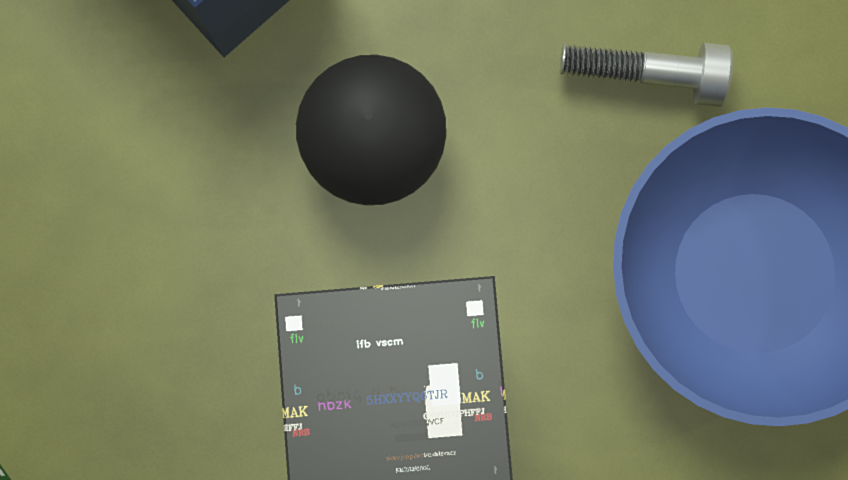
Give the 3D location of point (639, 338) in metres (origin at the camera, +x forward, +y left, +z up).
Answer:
(0.541, -0.075, -0.034)

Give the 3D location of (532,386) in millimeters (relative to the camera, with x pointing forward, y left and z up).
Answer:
(573, -40, -54)

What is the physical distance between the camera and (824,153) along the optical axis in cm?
56.1

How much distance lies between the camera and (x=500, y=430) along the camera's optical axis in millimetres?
446

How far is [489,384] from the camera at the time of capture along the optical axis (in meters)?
0.448

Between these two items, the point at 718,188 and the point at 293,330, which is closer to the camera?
the point at 293,330

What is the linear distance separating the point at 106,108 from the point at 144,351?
93 millimetres

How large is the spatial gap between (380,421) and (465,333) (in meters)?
0.035

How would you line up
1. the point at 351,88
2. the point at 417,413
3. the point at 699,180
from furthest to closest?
the point at 699,180
the point at 351,88
the point at 417,413

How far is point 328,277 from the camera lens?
0.578m

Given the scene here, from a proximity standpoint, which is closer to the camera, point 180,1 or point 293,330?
point 293,330

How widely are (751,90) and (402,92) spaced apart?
14.0 centimetres

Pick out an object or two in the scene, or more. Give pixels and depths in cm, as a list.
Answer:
- bolt (659, 69): 56.9 cm
- bowl (743, 266): 57.4 cm

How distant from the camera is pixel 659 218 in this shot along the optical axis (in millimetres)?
567

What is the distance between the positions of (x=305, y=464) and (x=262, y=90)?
0.615 feet

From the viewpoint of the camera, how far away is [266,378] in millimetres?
574

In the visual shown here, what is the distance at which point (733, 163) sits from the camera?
0.570 metres

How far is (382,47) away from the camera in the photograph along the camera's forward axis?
58.8cm
